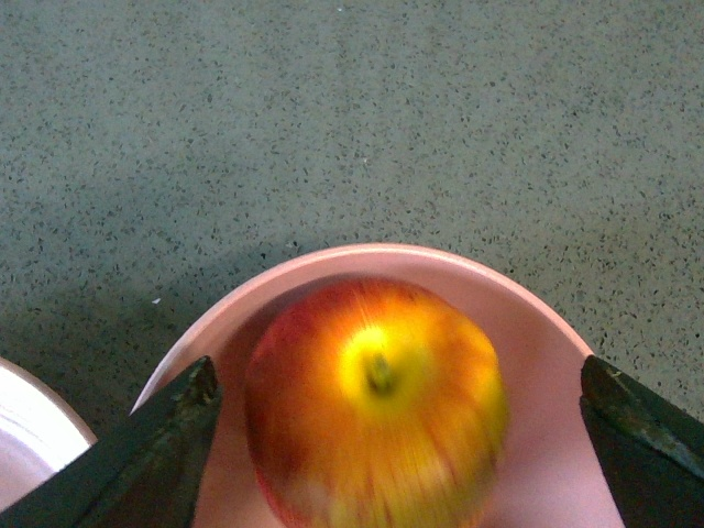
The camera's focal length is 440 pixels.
Could you check if the blurred apple at pixel (374, 408) is closer to the camera than 20 centimeters?
yes

how much further back is pixel (240, 179) compared to pixel (133, 316)
3.1 centimeters

nearer the camera? pixel (161, 350) or pixel (552, 161)
pixel (161, 350)

Of pixel (689, 404) and pixel (638, 167), which sits deeper in the scene?
pixel (638, 167)

What distance is pixel (272, 105) from the camera at?
21.9 centimeters

